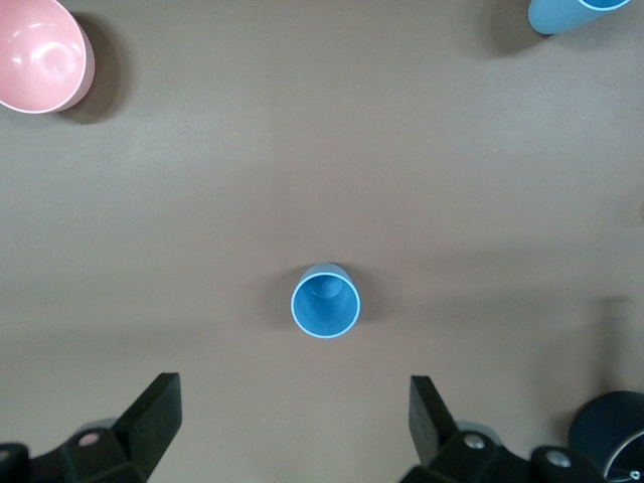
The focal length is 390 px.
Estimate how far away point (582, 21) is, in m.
0.422
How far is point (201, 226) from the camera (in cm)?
53.2
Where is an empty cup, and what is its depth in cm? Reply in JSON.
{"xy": [324, 300], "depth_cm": 54.0}
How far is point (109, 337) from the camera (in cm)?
56.0
